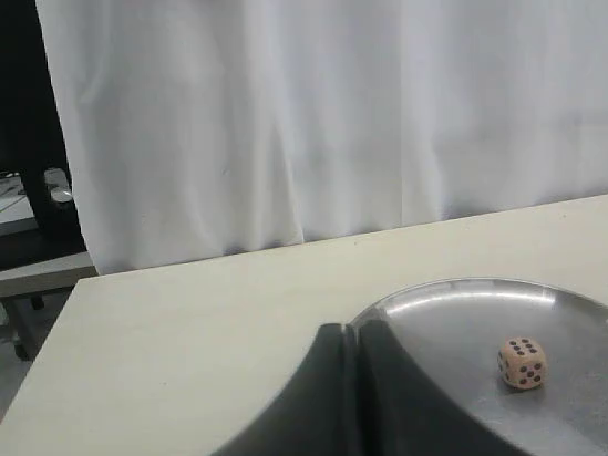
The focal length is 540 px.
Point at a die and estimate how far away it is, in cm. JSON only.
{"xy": [521, 364], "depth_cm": 40.0}
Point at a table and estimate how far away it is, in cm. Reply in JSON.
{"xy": [201, 332], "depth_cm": 53.2}
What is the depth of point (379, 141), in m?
0.667
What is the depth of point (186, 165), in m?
0.630
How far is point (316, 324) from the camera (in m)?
0.528
